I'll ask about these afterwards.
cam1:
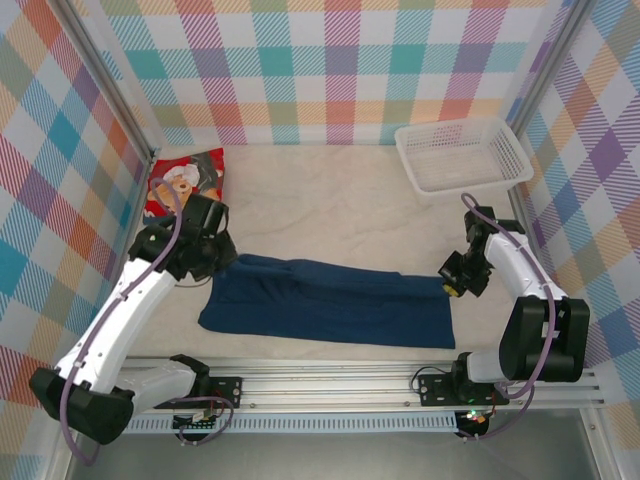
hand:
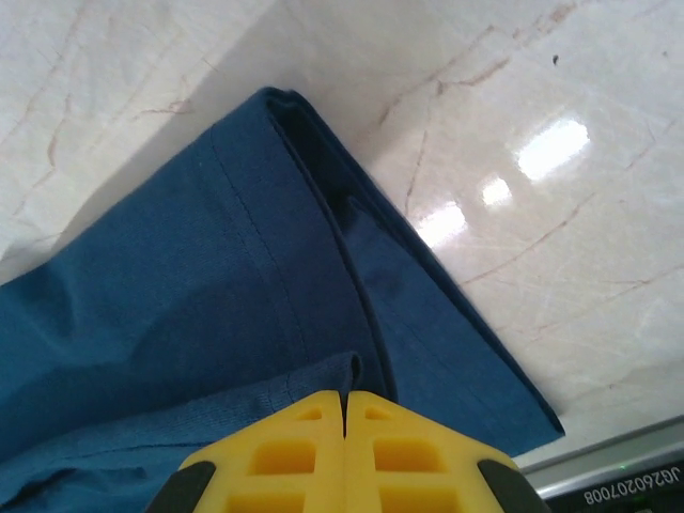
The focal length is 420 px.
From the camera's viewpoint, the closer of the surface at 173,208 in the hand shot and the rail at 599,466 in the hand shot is the surface at 173,208 in the hand shot.
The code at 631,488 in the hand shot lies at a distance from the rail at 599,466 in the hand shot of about 1.9 cm.
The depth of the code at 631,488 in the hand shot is 20.3 cm.
